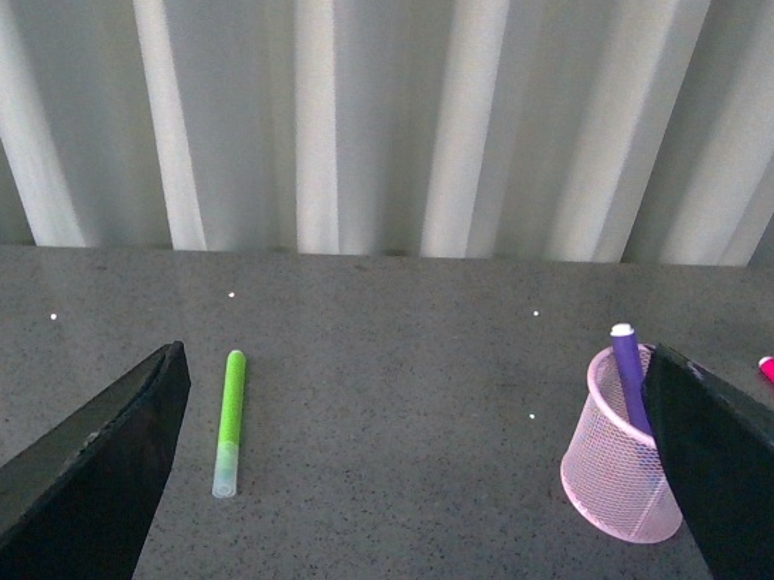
[request] Distance between end-effector fingertips and the purple pen?
A) 320 millimeters
B) 82 millimeters
C) 162 millimeters
[reply] A
